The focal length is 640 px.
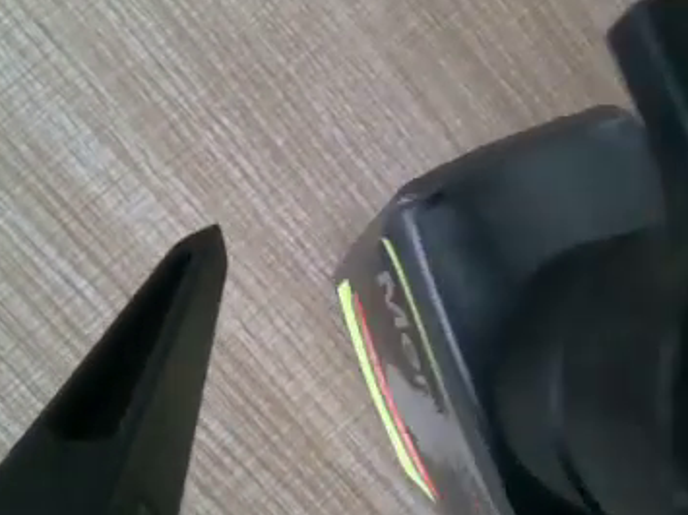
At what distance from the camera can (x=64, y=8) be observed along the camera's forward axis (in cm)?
17.3

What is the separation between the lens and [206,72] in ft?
0.58

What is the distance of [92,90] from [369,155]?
76 mm

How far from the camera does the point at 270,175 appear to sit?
0.582ft

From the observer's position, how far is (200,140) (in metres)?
0.18

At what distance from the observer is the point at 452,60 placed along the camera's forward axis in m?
0.18

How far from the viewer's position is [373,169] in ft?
0.59

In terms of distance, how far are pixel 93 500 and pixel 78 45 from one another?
0.14 metres

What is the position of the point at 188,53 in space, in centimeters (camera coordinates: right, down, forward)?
(-4.2, -5.6, 17.6)

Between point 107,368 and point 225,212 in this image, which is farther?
point 225,212

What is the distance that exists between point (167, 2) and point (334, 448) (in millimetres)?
131

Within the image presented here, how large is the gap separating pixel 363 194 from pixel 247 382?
0.06m

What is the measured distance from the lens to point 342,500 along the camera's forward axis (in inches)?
7.02

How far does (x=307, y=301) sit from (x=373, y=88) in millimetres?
63

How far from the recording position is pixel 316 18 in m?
0.18

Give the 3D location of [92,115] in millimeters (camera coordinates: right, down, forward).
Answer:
(-67, -38, 173)

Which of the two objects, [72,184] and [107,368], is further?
[72,184]

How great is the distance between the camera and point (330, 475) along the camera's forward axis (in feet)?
0.58

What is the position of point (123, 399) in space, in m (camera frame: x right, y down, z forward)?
(-0.030, 0.020, 0.088)

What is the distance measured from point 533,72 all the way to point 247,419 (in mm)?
130

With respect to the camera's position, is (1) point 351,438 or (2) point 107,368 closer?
(2) point 107,368
